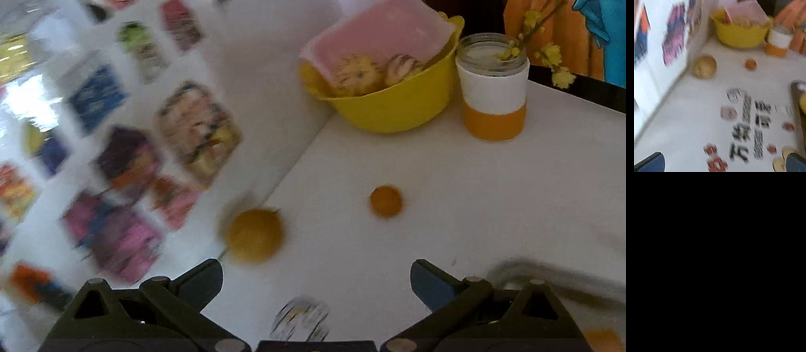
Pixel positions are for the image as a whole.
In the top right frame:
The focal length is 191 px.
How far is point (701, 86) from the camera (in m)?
0.427
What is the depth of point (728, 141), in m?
0.323
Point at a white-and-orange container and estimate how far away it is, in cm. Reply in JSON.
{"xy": [779, 40], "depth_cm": 58.1}
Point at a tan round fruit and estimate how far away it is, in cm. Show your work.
Location: (705, 66)
Opposite edges: (692, 66), (717, 66)
Apparent size = 717 - 692 = 25 px
Actual size ≈ 5.8 cm
Depth = focal length * actual size / apparent size = 191 * 5.8 / 25 = 44.3 cm
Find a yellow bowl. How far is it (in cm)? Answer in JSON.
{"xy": [742, 32], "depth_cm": 54.1}
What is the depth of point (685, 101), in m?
0.378
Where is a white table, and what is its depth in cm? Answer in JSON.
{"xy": [685, 135], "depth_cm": 31.3}
